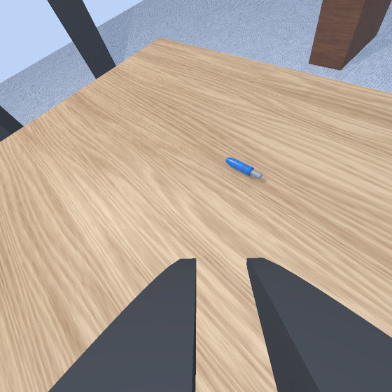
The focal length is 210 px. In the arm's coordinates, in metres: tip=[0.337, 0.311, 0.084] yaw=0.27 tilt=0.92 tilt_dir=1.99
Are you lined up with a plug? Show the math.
Plug: at (243, 167)
Going straight down, the gripper lands at: (231, 285)
Error right in the image ≈ 0.021 m
Error up in the image ≈ 0.105 m
Image right, in the arm's axes = (cos(yaw), sin(yaw)) = (cos(0.27), sin(0.27)) = (0.964, 0.267)
Image up, in the arm's axes = (-sin(yaw), cos(yaw)) = (-0.267, 0.964)
Move = error right · image right + error up · image up = 0.021 · (0.964, 0.267) + 0.105 · (-0.267, 0.964) = (-0.008, 0.107) m
Goal = tip + move = (0.337, 0.311) + (-0.008, 0.107) = (0.329, 0.418) m
Length of the move = √((-0.008)² + 0.107²) = 0.107 m
Lined up (within 0.02 m)? 0.107 ≥ 0.02, so no
